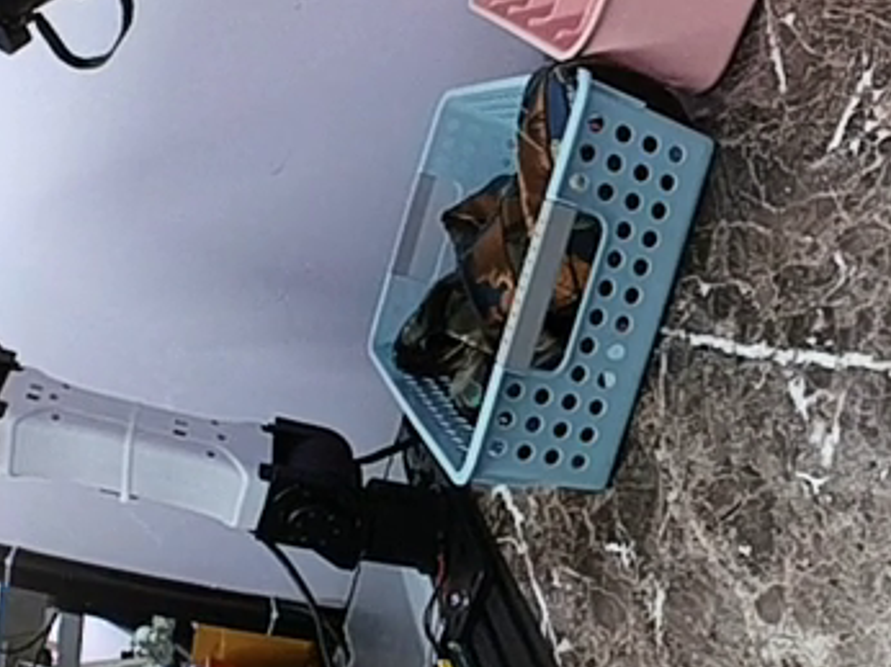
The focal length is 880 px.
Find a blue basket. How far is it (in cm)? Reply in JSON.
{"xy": [634, 166], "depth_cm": 41.7}
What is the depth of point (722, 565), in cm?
35.9
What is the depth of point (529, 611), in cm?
51.0
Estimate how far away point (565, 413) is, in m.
0.434
